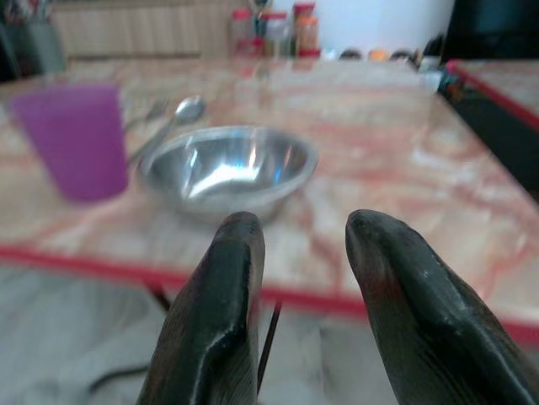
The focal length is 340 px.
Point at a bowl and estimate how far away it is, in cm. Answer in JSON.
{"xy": [225, 169], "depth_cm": 28.2}
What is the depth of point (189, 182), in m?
0.27
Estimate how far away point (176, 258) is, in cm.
21.5
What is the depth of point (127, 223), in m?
0.25
